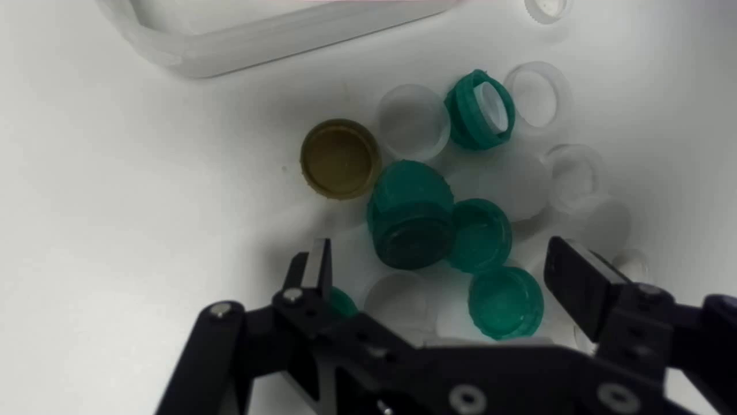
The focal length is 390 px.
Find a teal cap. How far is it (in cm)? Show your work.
Pixel: (505, 294)
Endpoints: (469, 307), (542, 297)
Size in the image = √((542 - 469)² + (307 - 297)²) = 74 px
Real size ≈ 4.2 cm
Depth = focal length · real size / size in the image = 390 · 4.2 / 74 = 22.1 cm
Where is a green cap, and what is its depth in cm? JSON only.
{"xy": [472, 134], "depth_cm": 20.1}
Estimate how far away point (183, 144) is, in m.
0.186
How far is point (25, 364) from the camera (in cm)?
16.6
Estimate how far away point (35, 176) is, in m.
0.171
